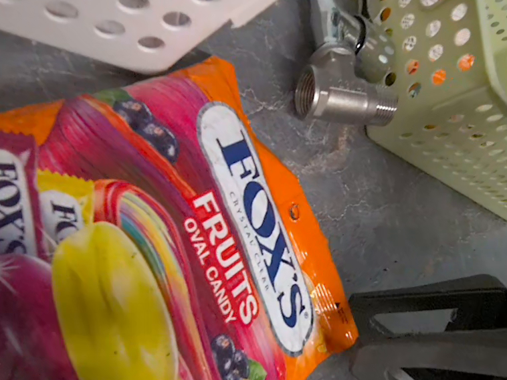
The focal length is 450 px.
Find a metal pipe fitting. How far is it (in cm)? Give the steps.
Pixel: (336, 96)
Endpoints: (298, 79), (389, 88)
Size in the image = √((389 − 298)² + (88 − 79)²) = 91 px
Physical size ≈ 5.0 cm
Depth = focal length × physical size / size in the image = 450 × 5.0 / 91 = 24.7 cm
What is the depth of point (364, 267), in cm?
26.2
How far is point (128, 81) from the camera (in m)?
0.172
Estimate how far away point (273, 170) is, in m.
0.196
